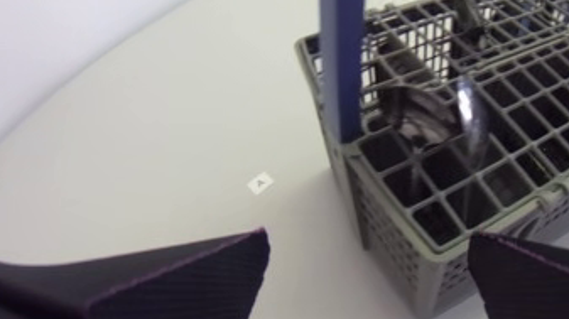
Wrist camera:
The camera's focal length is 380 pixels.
extra camera distance the basket at (502, 108) compared to the spot at pixel (558, 260) - 0.092 metres.
estimated depth of the spot at pixel (184, 16) - 0.521 metres.
farther from lens, the spot at pixel (512, 194) or the spot at pixel (524, 4) - The spot at pixel (524, 4).
depth reading for the spot at pixel (230, 127) - 0.355 metres.
the spot at pixel (470, 309) z distance from camera - 0.206 metres.
3D distance between the basket at (502, 108) and the spot at pixel (558, 260) - 0.111 metres.
the spot at pixel (230, 127) to the spot at pixel (512, 194) dist - 0.267 metres.
the spot at pixel (238, 254) depth from viewpoint - 0.092 metres.
